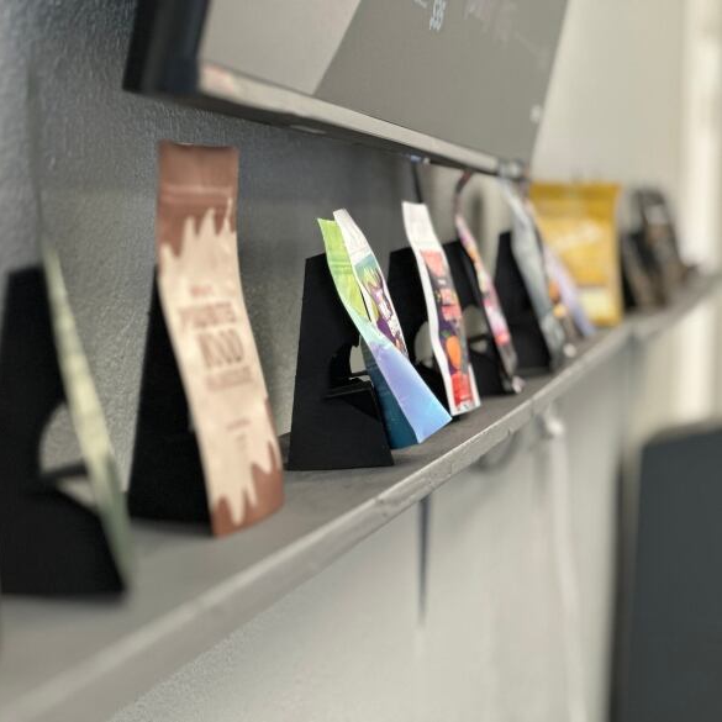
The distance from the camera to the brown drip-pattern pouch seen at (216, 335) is 74.0 cm.
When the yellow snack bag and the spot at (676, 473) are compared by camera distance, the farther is the spot at (676, 473).
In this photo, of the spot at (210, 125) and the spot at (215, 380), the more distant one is the spot at (210, 125).
